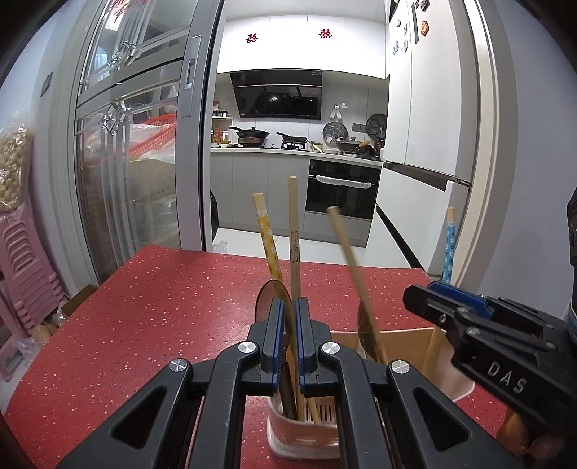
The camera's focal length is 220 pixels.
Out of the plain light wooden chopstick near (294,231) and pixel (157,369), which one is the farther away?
Pixel (157,369).

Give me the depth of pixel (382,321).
345 mm.

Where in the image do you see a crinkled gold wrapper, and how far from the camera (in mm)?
No crinkled gold wrapper visible.

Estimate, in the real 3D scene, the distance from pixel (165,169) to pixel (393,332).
725 mm.

